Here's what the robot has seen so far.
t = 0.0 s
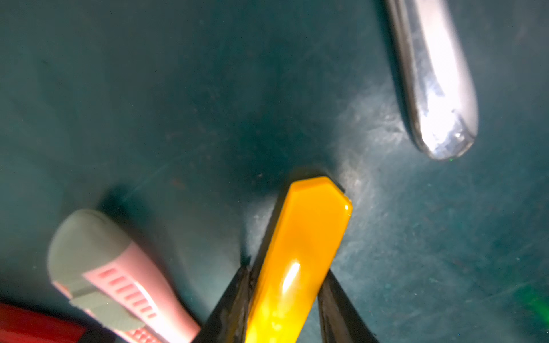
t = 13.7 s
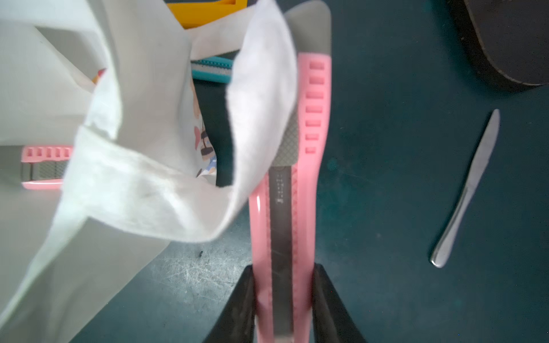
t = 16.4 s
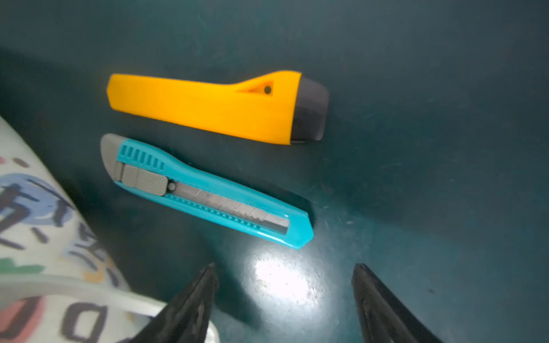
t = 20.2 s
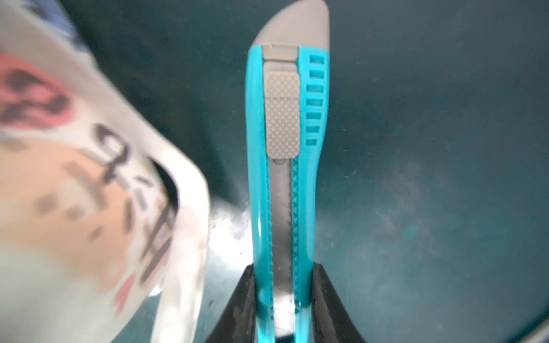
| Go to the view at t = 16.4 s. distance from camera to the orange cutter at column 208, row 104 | 0.12 m. |
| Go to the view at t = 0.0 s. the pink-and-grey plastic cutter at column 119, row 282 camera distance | 0.08 m. |
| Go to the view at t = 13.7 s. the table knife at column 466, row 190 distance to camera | 0.23 m. |
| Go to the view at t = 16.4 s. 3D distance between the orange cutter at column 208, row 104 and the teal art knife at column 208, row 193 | 0.06 m. |
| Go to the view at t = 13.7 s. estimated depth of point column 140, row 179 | 0.06 m. |
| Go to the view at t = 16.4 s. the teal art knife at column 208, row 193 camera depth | 0.13 m. |
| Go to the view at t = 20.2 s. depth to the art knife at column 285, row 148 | 0.07 m. |
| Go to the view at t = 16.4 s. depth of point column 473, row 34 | 0.11 m. |
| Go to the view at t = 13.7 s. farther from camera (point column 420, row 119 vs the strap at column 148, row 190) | Point column 420, row 119. |
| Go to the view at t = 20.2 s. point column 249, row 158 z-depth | 0.08 m. |
